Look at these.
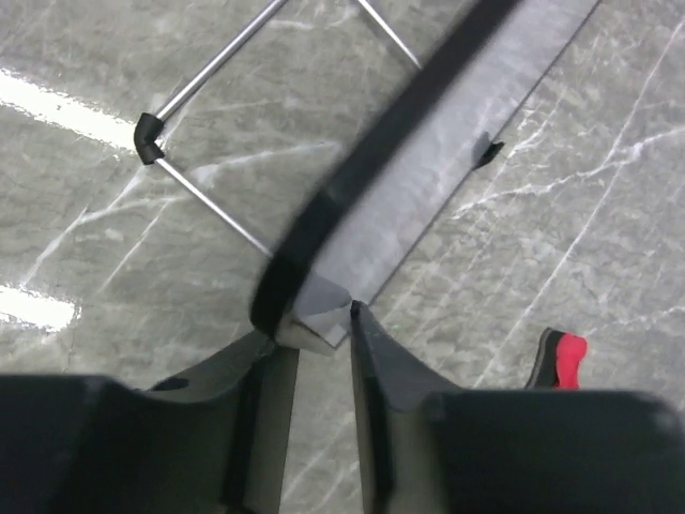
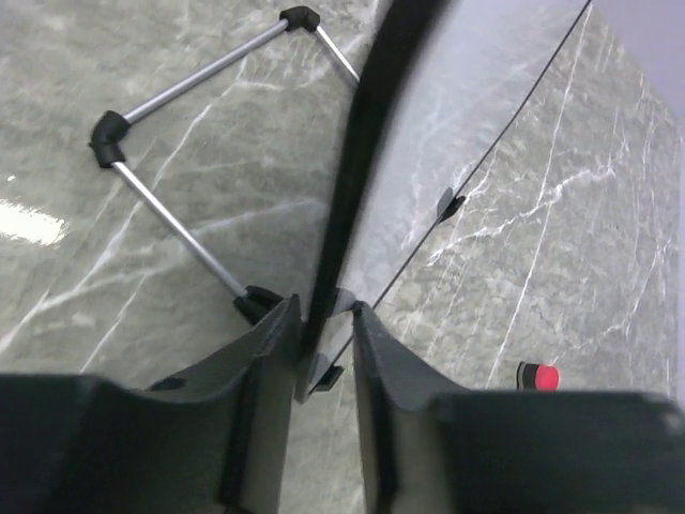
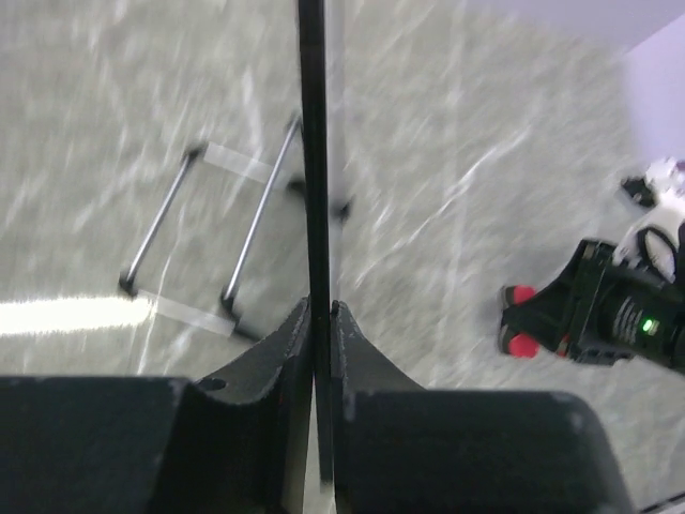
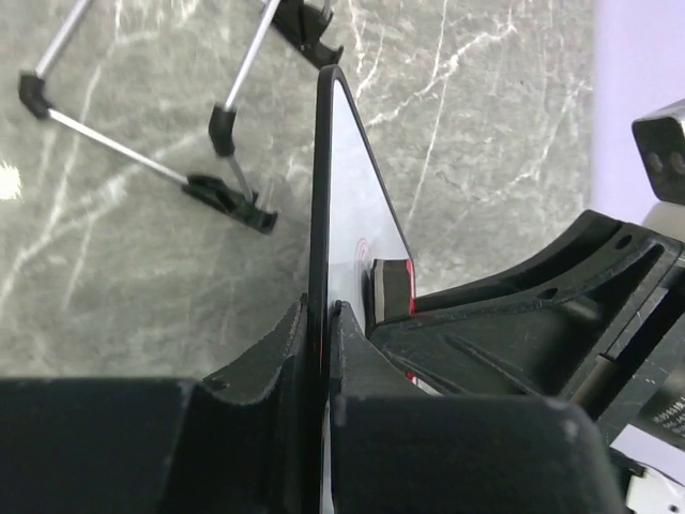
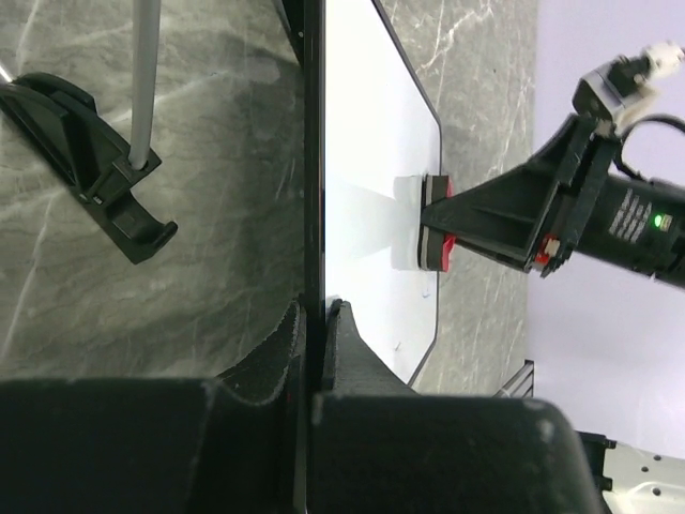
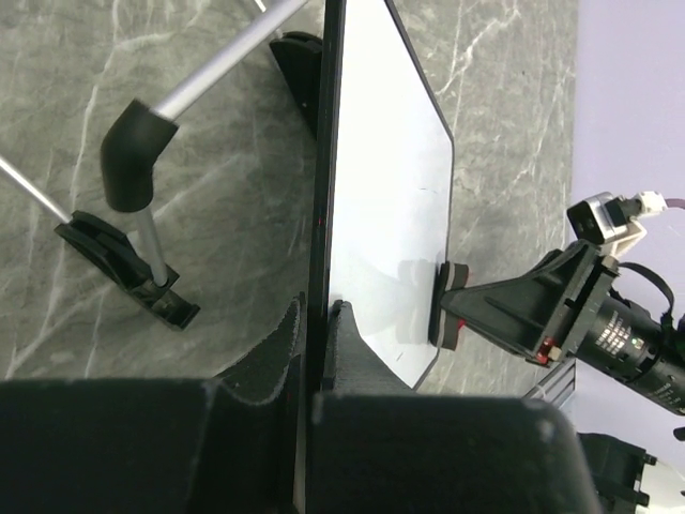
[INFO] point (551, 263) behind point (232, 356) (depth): 7.5 centimetres.
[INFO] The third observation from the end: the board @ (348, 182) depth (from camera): 16.9 centimetres.
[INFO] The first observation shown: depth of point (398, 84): 27.4 centimetres.
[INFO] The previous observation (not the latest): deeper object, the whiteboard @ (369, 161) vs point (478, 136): Point (478, 136).
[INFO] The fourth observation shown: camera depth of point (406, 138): 42.7 centimetres.
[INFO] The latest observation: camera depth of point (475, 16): 43.0 centimetres.
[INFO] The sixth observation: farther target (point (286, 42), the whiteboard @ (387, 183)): Point (286, 42).
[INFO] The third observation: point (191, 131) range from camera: 40.5 centimetres.
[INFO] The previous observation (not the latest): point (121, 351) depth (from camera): 17.3 centimetres.
